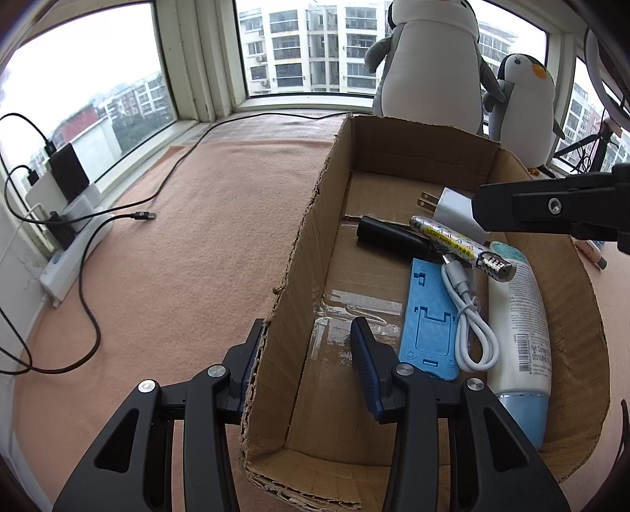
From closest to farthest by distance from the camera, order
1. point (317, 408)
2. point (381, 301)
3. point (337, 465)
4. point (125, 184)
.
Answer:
point (337, 465)
point (317, 408)
point (381, 301)
point (125, 184)

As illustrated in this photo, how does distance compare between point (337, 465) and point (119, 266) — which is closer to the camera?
point (337, 465)

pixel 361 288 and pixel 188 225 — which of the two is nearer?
pixel 361 288

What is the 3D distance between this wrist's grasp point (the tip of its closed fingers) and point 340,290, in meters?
0.031

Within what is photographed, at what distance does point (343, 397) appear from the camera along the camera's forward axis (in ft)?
0.351

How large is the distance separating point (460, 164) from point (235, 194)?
230 mm

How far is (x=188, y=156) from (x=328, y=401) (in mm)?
361

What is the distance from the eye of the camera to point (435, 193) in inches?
8.12

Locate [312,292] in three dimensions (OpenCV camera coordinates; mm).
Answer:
(1, 15, 123)

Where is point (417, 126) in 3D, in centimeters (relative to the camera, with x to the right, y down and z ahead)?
(10.0, -12.8, 18.6)

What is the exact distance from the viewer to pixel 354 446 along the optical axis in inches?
3.58

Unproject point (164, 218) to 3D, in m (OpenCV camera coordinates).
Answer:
(-0.151, -0.045, 0.214)

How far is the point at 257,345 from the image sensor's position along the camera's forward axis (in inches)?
3.64

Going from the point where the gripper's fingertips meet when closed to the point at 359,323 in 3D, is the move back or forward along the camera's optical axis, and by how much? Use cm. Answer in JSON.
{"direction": "back", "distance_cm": 1.9}

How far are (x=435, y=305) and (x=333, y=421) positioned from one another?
0.085 m

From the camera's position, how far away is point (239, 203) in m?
0.217

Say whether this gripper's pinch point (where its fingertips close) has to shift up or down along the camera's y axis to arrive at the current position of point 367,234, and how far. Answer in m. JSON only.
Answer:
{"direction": "up", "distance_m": 0.054}

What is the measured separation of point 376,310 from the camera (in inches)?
5.41

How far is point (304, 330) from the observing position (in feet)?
0.373

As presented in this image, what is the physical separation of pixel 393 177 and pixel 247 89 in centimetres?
42.2

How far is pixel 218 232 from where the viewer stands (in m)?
0.194

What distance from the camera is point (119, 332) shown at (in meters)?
0.136

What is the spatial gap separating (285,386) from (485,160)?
10.19 inches

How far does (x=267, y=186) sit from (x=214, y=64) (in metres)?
0.358

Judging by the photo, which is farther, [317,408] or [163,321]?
[163,321]

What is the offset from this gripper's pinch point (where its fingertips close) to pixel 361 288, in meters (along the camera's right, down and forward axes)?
(0.032, -0.019, 0.018)

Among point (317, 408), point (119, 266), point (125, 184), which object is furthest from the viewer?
point (125, 184)
